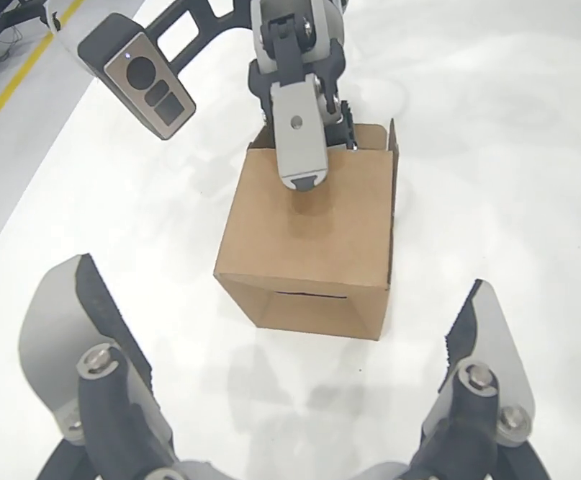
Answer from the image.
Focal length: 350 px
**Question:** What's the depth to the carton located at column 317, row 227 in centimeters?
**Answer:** Approx. 17.2 centimetres

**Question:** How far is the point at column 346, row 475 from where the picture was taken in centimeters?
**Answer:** Approx. 17.4 centimetres

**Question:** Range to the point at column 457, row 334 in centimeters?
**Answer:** Approx. 10.2 centimetres

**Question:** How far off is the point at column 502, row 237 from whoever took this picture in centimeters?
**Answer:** Approx. 23.3 centimetres

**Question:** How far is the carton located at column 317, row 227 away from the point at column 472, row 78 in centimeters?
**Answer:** Approx. 25.7 centimetres

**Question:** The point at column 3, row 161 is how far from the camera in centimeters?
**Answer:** Approx. 147.9 centimetres

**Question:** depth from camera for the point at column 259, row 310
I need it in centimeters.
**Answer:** Approx. 20.3 centimetres

